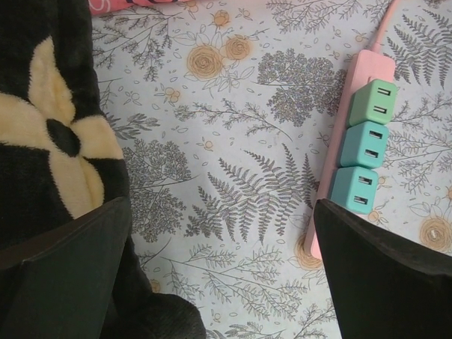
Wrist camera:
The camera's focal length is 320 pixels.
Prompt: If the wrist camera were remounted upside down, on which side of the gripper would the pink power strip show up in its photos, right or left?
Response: left

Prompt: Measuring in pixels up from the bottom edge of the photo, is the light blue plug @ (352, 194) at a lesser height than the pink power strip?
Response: yes

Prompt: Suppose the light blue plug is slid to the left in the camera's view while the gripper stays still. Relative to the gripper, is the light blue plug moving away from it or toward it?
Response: toward it

